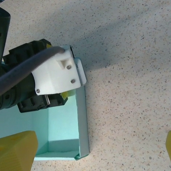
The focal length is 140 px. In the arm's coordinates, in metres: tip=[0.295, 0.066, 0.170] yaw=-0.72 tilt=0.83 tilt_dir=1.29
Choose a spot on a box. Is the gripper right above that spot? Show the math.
Box: at (64, 125)
Going straight down, the gripper lands at: (143, 129)
Offset right in the picture ≈ -0.160 m
Offset up in the picture ≈ 0.006 m
Picture right, in the arm's axes = (cos(yaw), sin(yaw)) = (cos(-0.72), sin(-0.72)) = (0.752, -0.659)
Picture up, in the arm's axes = (-sin(yaw), cos(yaw)) = (0.659, 0.752)
Move = offset right × picture right + offset up × picture up = -0.160 × (0.752, -0.659) + 0.006 × (0.659, 0.752) = (-0.116, 0.110) m
Goal = tip + move = (0.295, 0.066) + (-0.116, 0.110) = (0.179, 0.176) m
Length of the move = √((-0.116)² + 0.110²) = 0.160 m
Lined up (within 0.02 m)? 0.160 ≥ 0.02, so no
